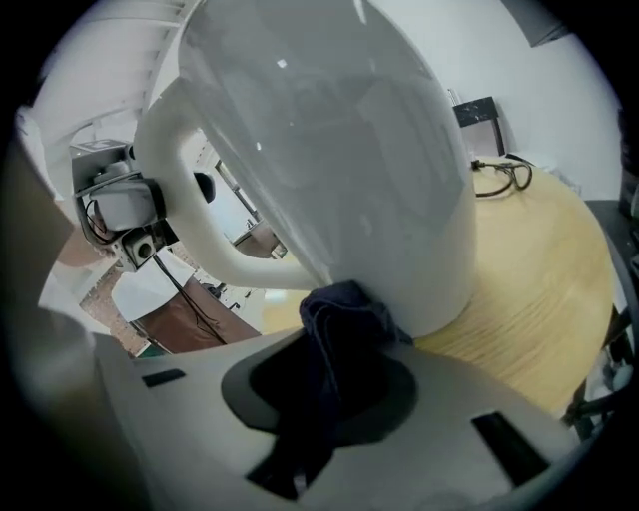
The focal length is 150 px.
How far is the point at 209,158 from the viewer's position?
2.646 metres

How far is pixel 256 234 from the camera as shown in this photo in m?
2.435

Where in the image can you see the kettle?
[339,151]

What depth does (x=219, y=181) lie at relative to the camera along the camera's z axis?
317.8 cm

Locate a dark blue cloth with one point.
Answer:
[339, 320]

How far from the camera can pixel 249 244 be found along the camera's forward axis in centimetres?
260.6

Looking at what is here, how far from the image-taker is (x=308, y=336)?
0.294ft
